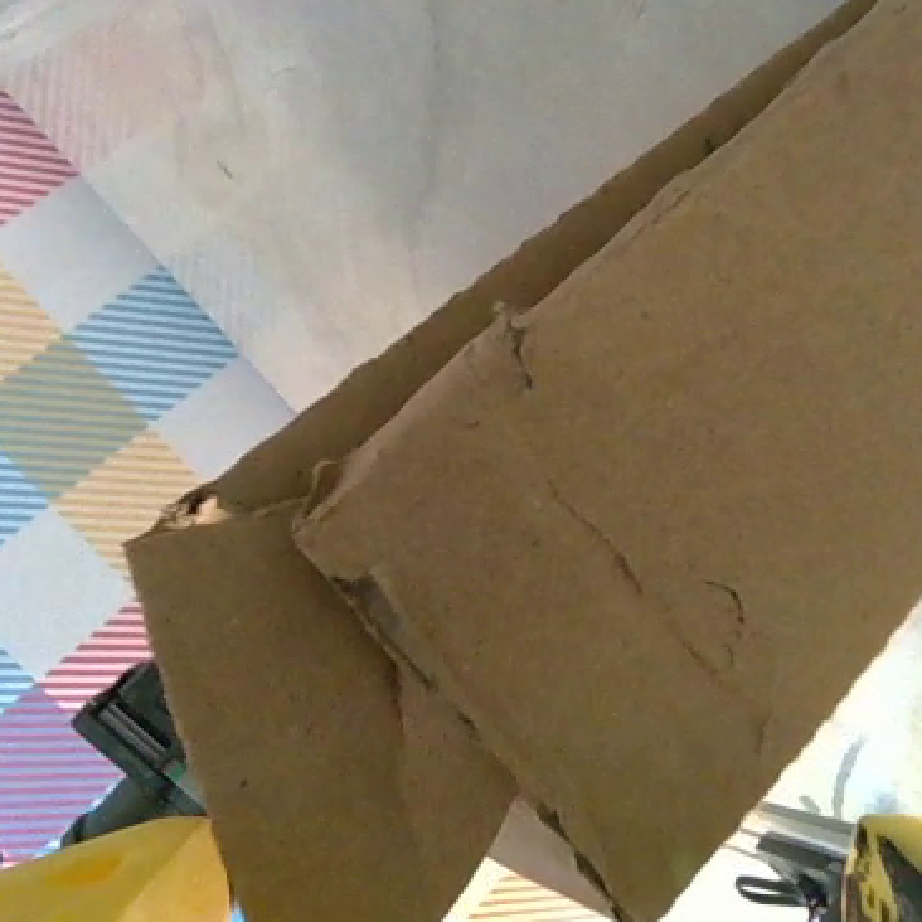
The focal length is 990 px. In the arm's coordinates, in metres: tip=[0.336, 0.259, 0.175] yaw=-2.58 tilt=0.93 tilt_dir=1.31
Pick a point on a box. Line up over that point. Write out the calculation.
Box: at (832, 343)
Spot straight below the gripper: (533, 868)
Error right in the picture: about -0.012 m, after correcting for the viewing angle (in raw pixels, the point is right of the landing spot)
Error up in the picture: about 0.015 m
Picture right, in the arm's axes = (cos(yaw), sin(yaw)) = (cos(-2.58), sin(-2.58)) = (-0.846, -0.533)
Picture up, in the arm's axes = (-sin(yaw), cos(yaw)) = (0.533, -0.846)
Move = error right * picture right + error up * picture up = -0.012 * (-0.846, -0.533) + 0.015 * (0.533, -0.846) = (0.018, -0.006) m
Target = tip + move = (0.336, 0.259) + (0.018, -0.006) = (0.354, 0.253) m
Distance to move = sqrt(0.018^2 + (-0.006)^2) = 0.019 m
Already lined up (within 0.02 m)? 0.019 < 0.02, so yes
